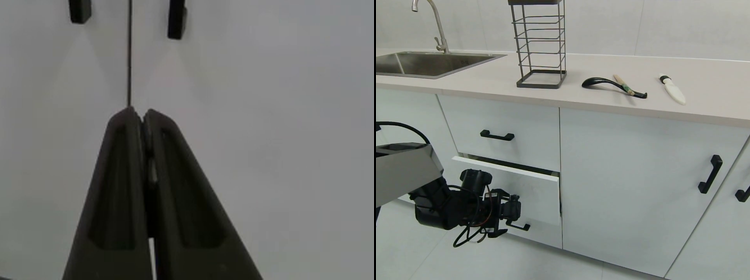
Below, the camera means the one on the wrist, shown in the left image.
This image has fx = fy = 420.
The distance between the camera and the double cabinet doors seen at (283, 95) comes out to thirty-eight centimetres.
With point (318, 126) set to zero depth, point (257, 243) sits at eleven centimetres.
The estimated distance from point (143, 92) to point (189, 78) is five centimetres.
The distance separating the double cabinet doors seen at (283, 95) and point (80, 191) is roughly twenty-six centimetres.
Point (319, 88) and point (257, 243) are twenty-one centimetres apart.
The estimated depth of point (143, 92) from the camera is thirty-nine centimetres.
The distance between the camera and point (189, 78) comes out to thirty-eight centimetres.
